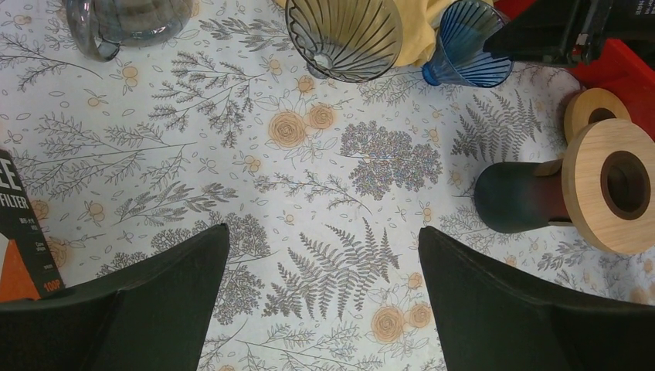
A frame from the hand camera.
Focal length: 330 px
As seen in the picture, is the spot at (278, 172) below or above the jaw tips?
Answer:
Above
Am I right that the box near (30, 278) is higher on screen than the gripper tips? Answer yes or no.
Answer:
No
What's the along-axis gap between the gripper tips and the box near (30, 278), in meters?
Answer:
0.021 m
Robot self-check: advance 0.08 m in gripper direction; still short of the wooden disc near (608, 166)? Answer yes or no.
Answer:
Yes
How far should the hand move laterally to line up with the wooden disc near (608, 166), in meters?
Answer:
0.242 m right
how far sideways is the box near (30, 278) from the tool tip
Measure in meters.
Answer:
0.214 m left
